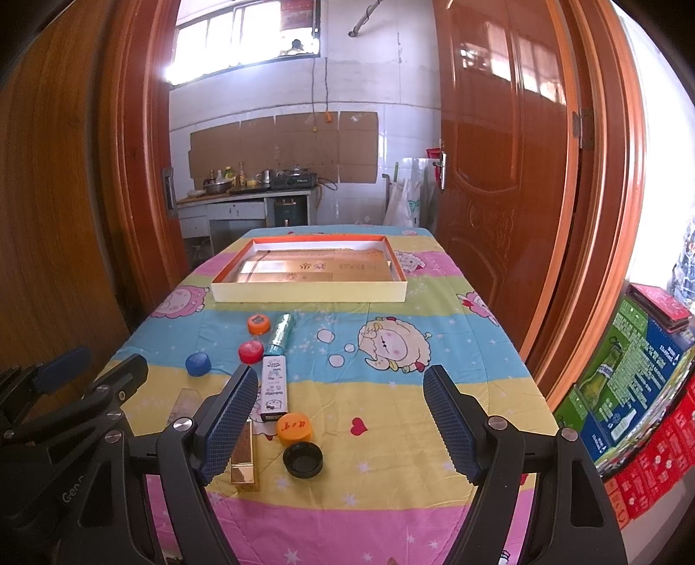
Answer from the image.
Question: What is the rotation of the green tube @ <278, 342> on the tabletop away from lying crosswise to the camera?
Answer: 88 deg

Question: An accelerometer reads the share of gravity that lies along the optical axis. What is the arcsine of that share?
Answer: 27 deg

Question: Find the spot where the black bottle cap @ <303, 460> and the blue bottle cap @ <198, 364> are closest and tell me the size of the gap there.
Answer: 14 cm

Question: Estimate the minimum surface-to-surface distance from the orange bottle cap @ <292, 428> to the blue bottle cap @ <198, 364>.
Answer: 11 cm

